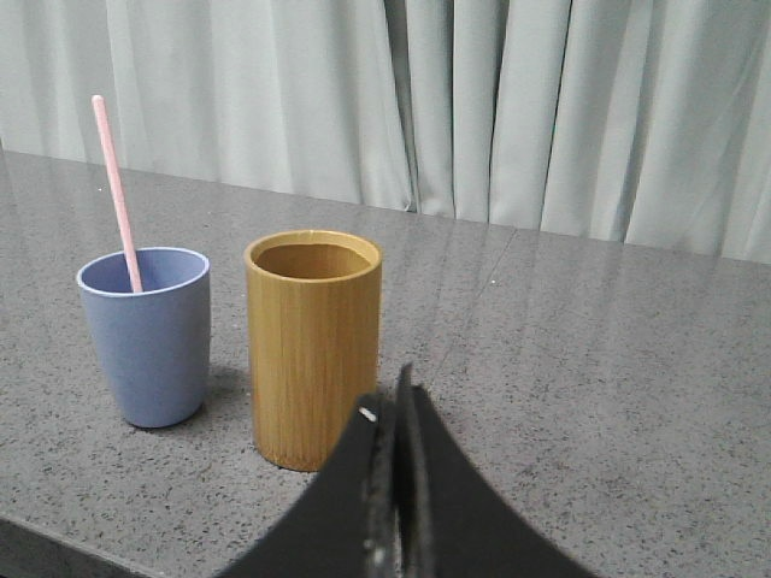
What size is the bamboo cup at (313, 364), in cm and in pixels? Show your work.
Physical size ≈ 15.0 cm
Opposite edges: (313, 230), (313, 470)
Apparent size = 470 − 230 = 240 px
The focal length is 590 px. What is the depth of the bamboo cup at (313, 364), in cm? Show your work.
Distance = focal length × physical size ÷ apparent size = 590 × 15.0 ÷ 240 = 36.9 cm
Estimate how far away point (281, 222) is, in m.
0.80
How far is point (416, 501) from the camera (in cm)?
7.8
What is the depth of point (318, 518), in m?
0.07
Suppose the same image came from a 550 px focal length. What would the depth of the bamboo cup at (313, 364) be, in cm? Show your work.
Distance = focal length × physical size ÷ apparent size = 550 × 15.0 ÷ 240 = 34.4 cm
